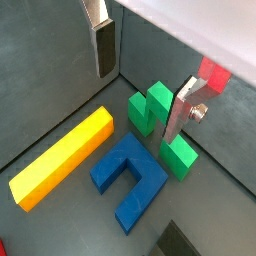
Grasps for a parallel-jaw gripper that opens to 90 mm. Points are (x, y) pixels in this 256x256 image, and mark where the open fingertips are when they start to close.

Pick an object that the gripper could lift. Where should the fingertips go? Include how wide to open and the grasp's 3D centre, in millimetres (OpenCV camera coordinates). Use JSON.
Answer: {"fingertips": [[121, 184], [170, 203]], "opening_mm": 90, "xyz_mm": [37, 87, 282]}

